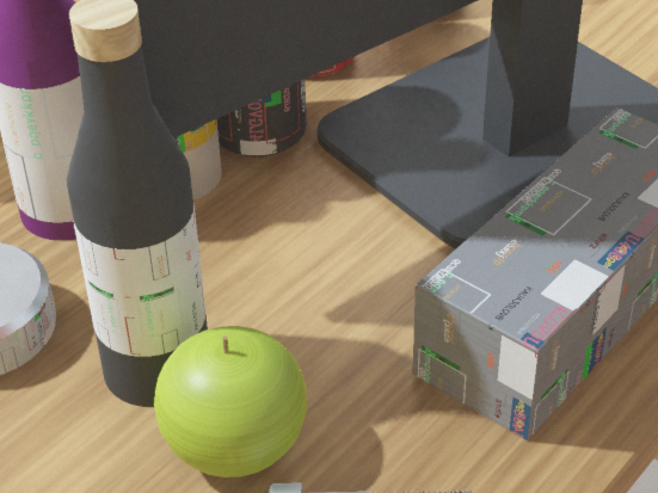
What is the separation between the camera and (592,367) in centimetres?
73.6

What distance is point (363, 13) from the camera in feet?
2.449

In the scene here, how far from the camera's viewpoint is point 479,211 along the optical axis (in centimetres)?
82.6

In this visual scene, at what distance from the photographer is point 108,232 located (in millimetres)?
642

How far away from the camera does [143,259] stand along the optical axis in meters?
0.654

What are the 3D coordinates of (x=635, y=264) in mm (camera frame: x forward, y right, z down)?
(718, 167, 10)

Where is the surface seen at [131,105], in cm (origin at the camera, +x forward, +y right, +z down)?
(61.2, -9.0, -6.5)

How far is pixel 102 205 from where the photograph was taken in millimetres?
633

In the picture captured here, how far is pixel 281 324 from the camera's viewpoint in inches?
30.32

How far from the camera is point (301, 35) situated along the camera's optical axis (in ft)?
2.377

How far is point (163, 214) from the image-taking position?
2.105 feet

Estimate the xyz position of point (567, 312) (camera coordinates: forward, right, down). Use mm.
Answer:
(674, 122, 33)
